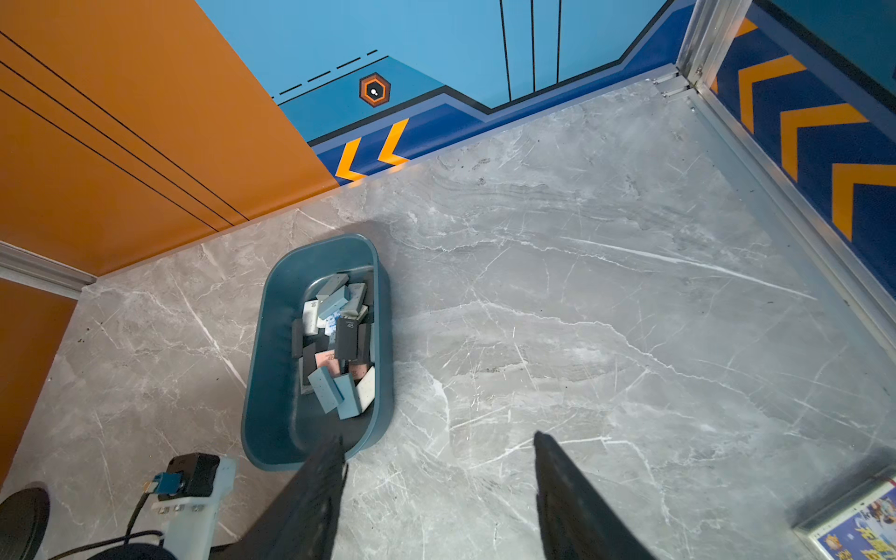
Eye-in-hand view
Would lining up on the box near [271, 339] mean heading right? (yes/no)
no

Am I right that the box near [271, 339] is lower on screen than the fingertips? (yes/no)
no

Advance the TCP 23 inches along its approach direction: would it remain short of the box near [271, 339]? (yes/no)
no

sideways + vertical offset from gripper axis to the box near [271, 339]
left: 8.4 inches, down: 6.3 inches

